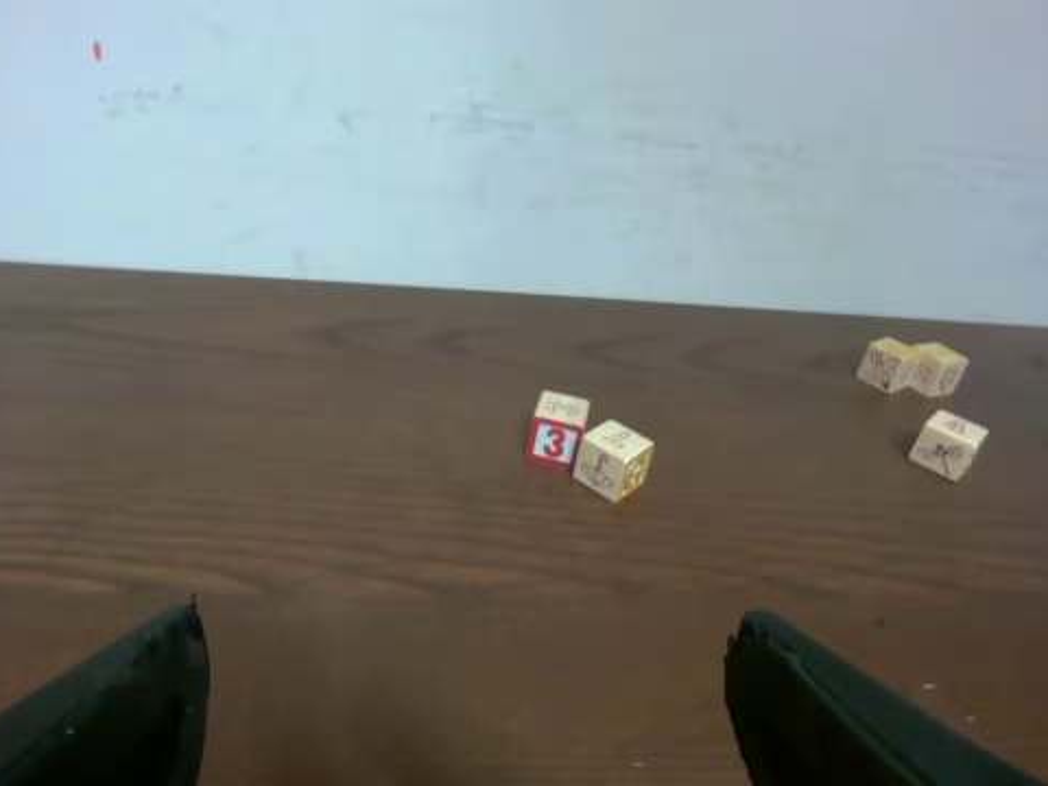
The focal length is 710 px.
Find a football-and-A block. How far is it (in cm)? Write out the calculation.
Pixel: (953, 437)
Opposite edges: (935, 470), (962, 417)
Size in the image = √((962 - 935)² + (470 - 417)²) = 59 px
Physical size ≈ 3.7 cm
Distance = focal length × physical size / size in the image = 710 × 3.7 / 59 = 44.5 cm
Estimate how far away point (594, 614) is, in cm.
32.3
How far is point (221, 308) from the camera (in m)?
0.545
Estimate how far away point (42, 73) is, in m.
0.503
